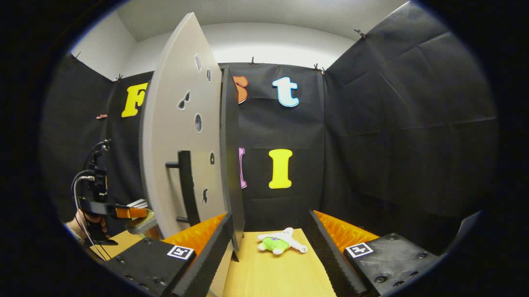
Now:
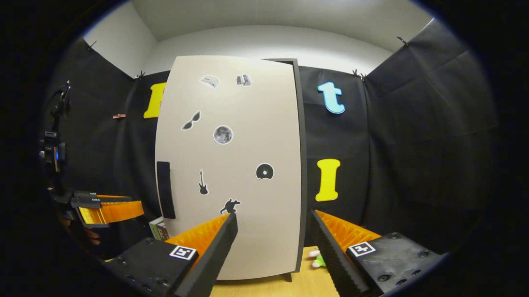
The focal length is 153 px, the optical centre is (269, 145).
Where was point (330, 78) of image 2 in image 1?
[288, 73]
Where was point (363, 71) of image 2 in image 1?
[325, 64]
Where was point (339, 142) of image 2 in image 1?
[292, 133]
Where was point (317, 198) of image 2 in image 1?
[270, 185]
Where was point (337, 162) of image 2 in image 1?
[289, 152]
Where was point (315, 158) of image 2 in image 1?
[266, 148]
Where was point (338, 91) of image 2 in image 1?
[294, 86]
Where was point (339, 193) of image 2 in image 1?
[293, 182]
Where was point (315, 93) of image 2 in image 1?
[269, 89]
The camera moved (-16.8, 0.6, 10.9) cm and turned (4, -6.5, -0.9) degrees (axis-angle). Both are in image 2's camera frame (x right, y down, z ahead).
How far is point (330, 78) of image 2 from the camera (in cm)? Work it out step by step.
Same point in image 1: (288, 73)
Lens distortion: too large to triangulate
Depth by eye ≈ 94.3 cm
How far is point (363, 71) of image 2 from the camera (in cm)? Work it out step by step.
Same point in image 1: (325, 64)
Lens distortion: too large to triangulate
Depth by eye ≈ 100.4 cm
